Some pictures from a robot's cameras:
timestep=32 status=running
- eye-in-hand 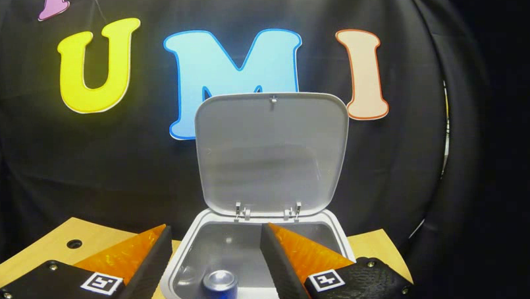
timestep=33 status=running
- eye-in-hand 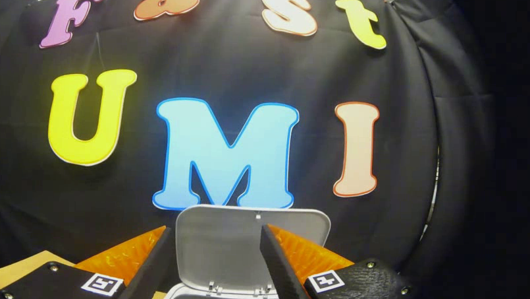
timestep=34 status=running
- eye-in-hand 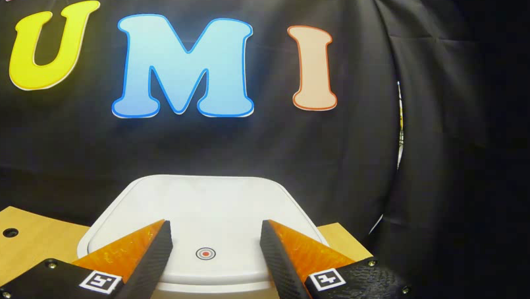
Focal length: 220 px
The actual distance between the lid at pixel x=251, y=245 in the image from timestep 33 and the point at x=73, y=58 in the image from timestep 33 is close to 65.9 cm.
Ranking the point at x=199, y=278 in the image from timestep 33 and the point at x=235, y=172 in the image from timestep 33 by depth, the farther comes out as the point at x=235, y=172 in the image from timestep 33.
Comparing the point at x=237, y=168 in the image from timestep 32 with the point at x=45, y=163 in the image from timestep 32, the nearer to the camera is the point at x=237, y=168 in the image from timestep 32.
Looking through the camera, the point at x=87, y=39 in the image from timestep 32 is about 32.7 cm away.
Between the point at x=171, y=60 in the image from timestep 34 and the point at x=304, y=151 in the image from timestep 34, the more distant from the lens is the point at x=304, y=151 in the image from timestep 34.
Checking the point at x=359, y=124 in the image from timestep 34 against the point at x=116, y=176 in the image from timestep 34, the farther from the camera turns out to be the point at x=359, y=124 in the image from timestep 34.
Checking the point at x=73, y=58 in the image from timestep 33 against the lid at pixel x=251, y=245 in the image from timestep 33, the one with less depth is the lid at pixel x=251, y=245 in the image from timestep 33.
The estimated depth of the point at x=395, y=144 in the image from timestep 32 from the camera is 59.1 cm.
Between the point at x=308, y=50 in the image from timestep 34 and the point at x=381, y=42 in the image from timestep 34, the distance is 38.8 cm.
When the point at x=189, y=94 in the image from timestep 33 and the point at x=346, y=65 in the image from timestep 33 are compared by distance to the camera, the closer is the point at x=189, y=94 in the image from timestep 33.
